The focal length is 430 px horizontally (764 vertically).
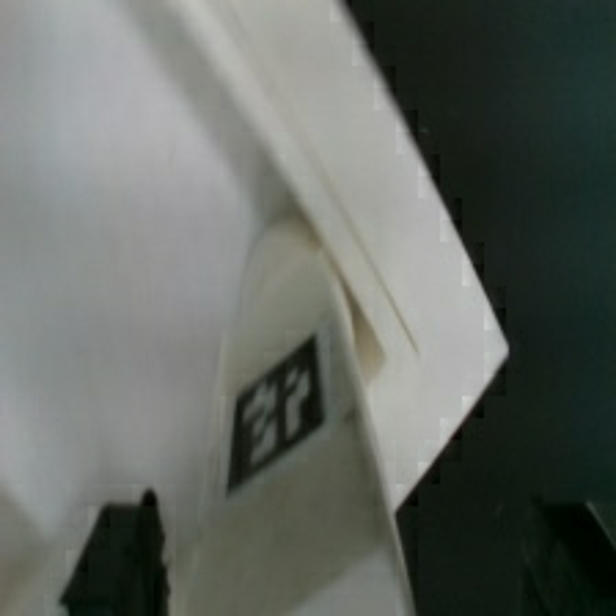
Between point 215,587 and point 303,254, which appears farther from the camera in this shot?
point 303,254

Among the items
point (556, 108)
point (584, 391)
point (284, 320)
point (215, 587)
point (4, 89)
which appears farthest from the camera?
point (584, 391)

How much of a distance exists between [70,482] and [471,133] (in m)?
0.158

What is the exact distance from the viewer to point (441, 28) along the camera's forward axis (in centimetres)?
14.0

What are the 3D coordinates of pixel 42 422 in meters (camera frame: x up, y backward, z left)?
(-0.023, -0.152, 0.094)

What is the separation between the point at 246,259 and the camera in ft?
0.486

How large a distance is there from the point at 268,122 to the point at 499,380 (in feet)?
0.365

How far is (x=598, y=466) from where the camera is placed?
7.29 inches

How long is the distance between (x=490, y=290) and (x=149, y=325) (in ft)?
0.403

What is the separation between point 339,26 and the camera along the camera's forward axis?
109 mm

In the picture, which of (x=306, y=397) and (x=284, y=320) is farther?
(x=284, y=320)

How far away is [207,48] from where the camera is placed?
109mm

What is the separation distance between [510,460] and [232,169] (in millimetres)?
129

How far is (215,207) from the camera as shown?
0.143 m

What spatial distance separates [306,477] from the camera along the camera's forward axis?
0.074 m

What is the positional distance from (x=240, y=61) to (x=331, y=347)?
4.9 cm

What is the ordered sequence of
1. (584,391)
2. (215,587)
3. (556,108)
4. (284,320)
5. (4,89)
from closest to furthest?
(215,587), (284,320), (4,89), (556,108), (584,391)

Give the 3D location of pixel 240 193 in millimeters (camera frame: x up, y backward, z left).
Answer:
(20, -143, 24)

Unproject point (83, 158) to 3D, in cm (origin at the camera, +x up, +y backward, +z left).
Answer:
(2.5, -13.5, 7.1)

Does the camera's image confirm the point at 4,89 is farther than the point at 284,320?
Yes

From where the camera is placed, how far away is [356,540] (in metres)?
0.062

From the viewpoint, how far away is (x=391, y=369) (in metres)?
0.132

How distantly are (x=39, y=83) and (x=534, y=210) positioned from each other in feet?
0.539
